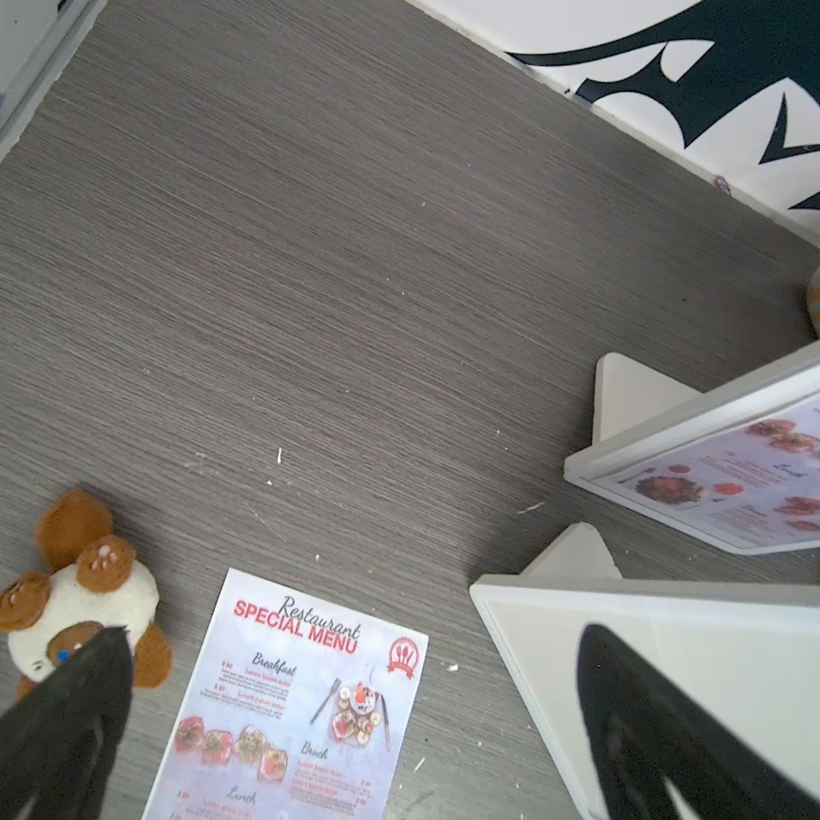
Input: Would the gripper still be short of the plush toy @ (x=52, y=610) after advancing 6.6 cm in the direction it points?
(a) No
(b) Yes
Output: b
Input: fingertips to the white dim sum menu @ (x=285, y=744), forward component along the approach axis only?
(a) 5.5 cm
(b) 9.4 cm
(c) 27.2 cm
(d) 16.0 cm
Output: b
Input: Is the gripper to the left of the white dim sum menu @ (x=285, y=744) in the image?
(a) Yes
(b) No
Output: b
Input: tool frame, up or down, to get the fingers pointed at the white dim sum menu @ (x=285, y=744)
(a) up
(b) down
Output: b
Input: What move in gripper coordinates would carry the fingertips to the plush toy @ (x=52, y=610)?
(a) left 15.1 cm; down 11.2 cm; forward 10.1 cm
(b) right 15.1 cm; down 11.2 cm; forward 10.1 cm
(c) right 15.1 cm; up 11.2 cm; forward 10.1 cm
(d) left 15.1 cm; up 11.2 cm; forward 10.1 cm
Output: a
